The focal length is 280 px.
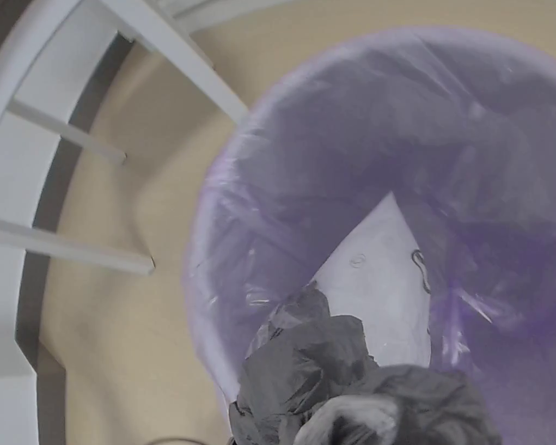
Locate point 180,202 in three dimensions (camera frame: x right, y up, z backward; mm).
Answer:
(-193, 43, -568)

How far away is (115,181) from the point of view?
2.461 feet

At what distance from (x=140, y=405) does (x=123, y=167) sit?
1.936 ft

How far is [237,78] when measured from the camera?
0.626 metres

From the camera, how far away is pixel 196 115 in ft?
2.106

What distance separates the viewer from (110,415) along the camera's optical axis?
0.526m

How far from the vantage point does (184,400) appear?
0.429 m

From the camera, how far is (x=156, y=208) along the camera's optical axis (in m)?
0.606

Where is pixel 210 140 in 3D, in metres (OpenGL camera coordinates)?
(-0.137, 0.168, -0.584)

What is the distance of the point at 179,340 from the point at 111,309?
0.253 m

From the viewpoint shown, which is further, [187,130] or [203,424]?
[187,130]

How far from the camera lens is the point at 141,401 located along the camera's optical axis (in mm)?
483

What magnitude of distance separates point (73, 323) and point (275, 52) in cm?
85.7

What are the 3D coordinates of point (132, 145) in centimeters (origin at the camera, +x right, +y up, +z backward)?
(-39.7, 22.1, -76.0)

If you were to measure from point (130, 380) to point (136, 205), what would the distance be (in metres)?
0.389

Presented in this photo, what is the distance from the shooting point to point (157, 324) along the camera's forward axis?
0.511 metres

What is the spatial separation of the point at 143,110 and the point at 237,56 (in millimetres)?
323

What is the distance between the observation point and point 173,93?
74.2 cm

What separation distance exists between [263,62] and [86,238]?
0.652m
